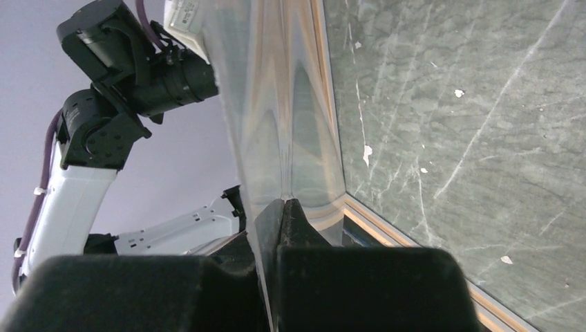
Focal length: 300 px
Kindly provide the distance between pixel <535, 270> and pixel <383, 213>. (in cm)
18.2
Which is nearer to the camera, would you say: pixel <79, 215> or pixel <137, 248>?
pixel <79, 215>
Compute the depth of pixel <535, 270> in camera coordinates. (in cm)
25.0
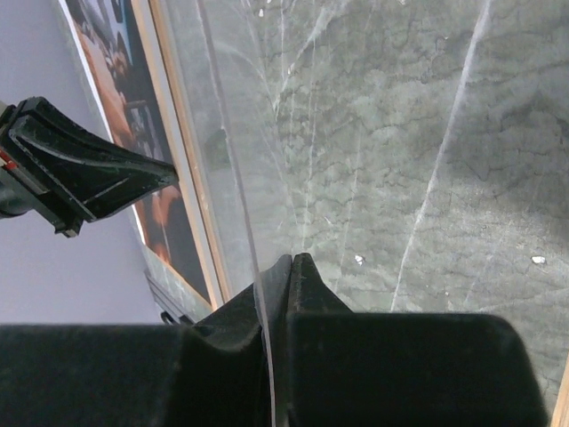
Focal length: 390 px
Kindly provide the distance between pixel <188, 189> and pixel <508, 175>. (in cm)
28.5
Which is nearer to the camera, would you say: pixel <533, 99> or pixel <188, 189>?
pixel <533, 99>
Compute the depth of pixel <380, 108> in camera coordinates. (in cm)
16.6
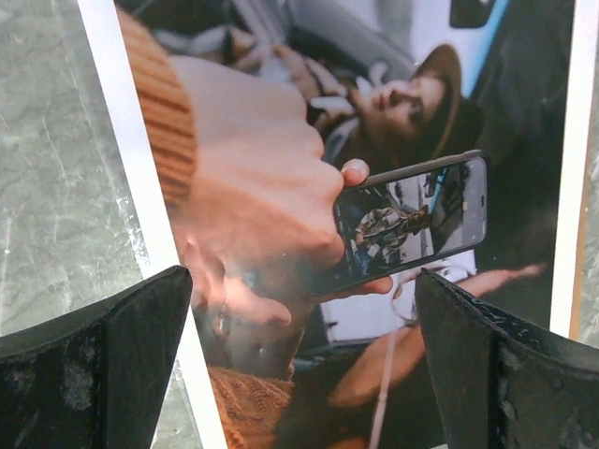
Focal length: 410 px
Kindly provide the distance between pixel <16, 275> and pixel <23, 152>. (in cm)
7.4
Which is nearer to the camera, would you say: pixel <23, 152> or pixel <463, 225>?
pixel <23, 152>
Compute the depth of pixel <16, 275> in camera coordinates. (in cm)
24.6
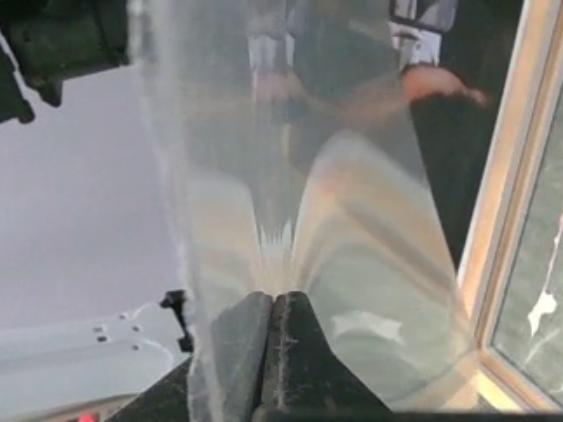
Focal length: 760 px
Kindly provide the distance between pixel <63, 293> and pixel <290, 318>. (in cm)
85.4
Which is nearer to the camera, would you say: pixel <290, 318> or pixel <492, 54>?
pixel <290, 318>
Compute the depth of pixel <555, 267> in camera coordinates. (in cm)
45.0
